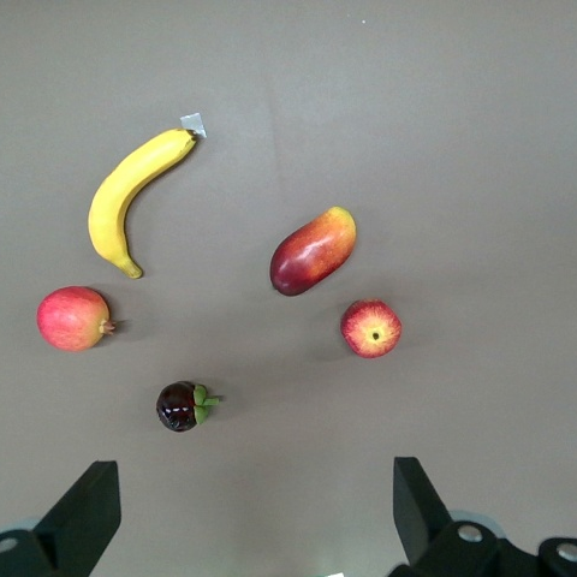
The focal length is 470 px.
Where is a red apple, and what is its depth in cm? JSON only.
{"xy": [372, 327], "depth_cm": 53.5}
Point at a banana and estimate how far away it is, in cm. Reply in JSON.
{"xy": [166, 149], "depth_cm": 52.1}
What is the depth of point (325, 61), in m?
0.530
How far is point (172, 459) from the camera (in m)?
0.630
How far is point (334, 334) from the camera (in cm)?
59.5
